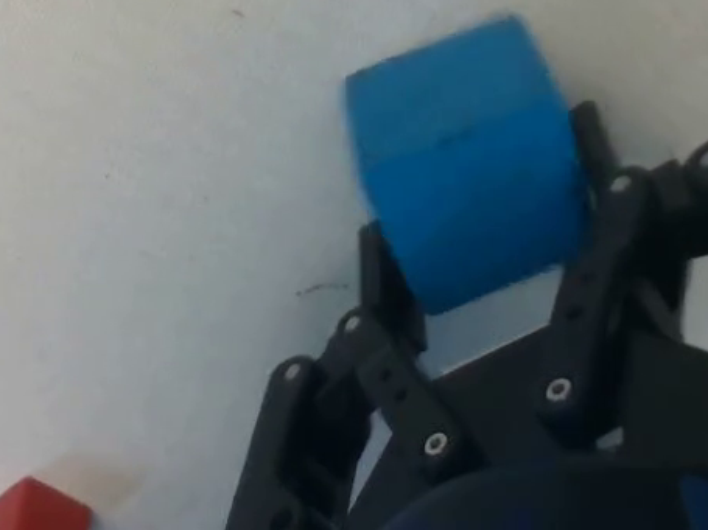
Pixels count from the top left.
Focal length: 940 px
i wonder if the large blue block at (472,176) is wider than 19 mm Yes.
